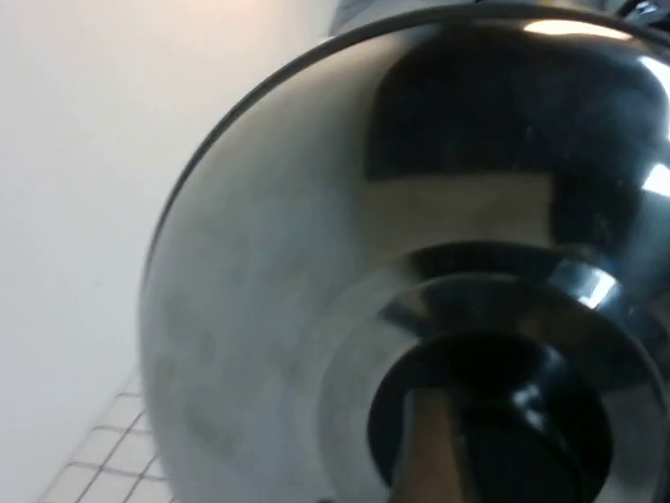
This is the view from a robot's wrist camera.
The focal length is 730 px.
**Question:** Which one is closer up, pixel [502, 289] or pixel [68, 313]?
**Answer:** pixel [502, 289]

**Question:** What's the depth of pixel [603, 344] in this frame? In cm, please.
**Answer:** approximately 13.2 centimetres

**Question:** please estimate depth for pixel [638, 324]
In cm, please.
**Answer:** approximately 13.1 centimetres

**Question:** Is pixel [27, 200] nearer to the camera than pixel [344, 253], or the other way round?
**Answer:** pixel [344, 253]

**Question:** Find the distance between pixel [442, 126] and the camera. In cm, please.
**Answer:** approximately 14.0 centimetres

